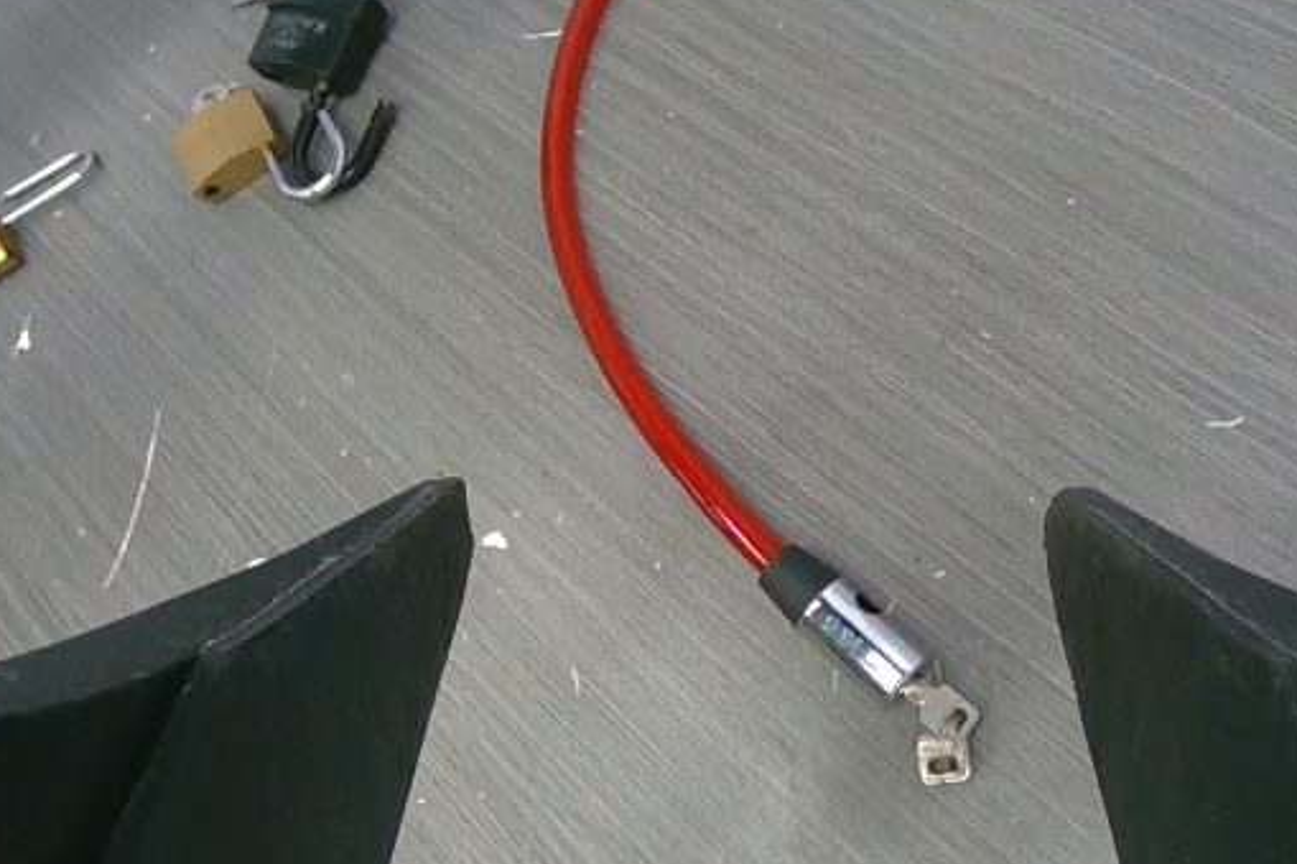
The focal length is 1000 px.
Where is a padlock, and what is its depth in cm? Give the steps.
Position in the image: (230, 133)
Endpoints: (181, 161), (272, 115)
Size in the image = √((272 − 181)² + (161 − 115)²) = 102 px
True size ≈ 4.9 cm
Distance from the camera = focal length × true size ÷ size in the image = 1000 × 4.9 ÷ 102 = 48.0 cm
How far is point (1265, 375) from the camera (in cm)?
35.0
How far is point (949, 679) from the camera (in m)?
0.338
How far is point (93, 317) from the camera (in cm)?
47.4
